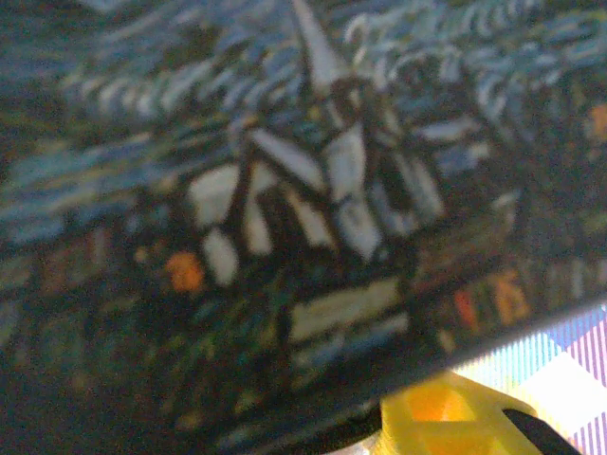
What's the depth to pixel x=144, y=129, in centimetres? 4.4 centimetres
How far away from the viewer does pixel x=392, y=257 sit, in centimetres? 5.1 centimetres
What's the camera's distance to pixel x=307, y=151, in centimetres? 4.8 centimetres
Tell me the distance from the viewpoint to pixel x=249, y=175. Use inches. 1.8 inches
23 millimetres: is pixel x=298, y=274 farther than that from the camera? yes
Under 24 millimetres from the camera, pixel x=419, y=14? no
